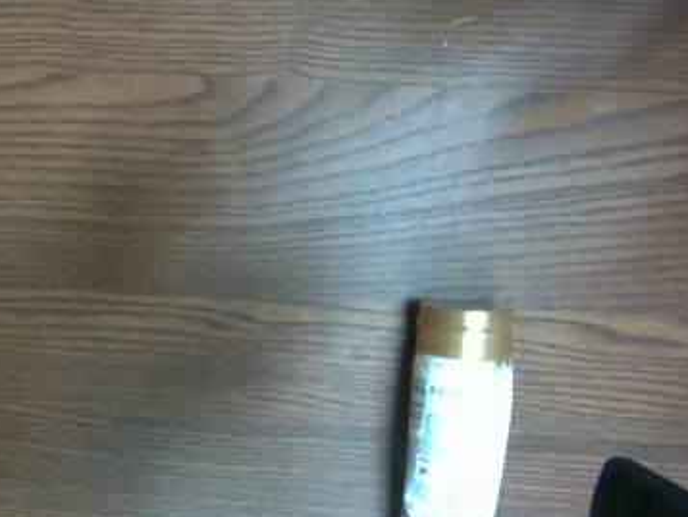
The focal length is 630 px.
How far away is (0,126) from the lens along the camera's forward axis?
33.6 centimetres

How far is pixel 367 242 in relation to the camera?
1.192 ft

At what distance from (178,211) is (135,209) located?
0.081ft

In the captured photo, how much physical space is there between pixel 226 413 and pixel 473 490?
0.140 m

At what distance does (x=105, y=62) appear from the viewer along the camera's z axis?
34.1cm

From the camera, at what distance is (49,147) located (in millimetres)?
340

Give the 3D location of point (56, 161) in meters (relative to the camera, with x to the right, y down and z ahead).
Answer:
(-0.165, -0.056, 0.341)

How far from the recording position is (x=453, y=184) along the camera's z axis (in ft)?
1.204

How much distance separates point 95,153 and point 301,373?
17.4 centimetres

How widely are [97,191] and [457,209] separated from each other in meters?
0.206

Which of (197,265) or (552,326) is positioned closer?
(197,265)

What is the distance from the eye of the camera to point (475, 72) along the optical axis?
36.4cm

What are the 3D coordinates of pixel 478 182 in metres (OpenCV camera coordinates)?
(0.074, -0.043, 0.368)

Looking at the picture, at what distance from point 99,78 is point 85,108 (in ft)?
0.062

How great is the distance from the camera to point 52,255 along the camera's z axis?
34.4 cm

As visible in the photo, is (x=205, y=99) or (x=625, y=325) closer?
(x=205, y=99)

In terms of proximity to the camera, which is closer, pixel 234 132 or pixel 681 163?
pixel 234 132

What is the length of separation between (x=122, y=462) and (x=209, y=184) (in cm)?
17.3

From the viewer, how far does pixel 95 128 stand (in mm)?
342

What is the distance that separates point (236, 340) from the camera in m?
0.358

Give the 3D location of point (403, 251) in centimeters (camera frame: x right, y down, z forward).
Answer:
(3.2, -0.4, 36.6)
